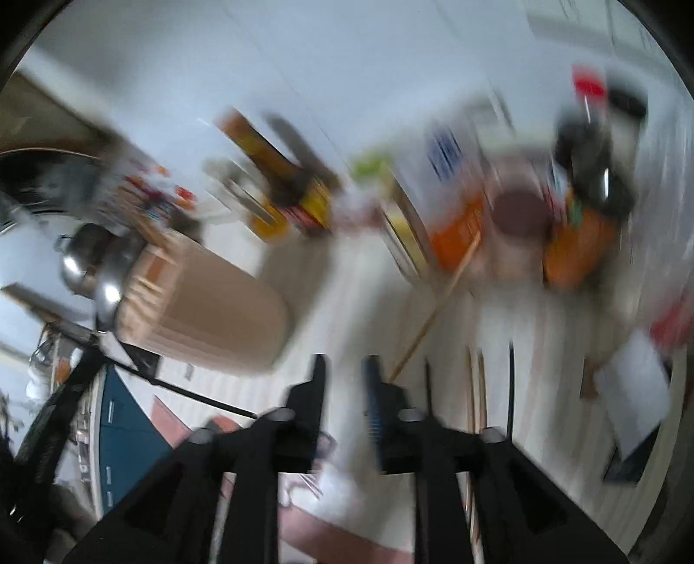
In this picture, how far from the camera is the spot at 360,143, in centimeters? It's roughly 31.2 cm from the lens.
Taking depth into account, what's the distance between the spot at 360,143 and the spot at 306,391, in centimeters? Straight line: 32.2 cm.
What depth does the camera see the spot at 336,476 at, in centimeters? Around 28.5 cm.
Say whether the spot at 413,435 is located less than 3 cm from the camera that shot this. no
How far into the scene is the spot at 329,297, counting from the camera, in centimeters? Approximately 38.3 cm.
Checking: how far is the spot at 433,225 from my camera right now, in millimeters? I'd say 221 mm.
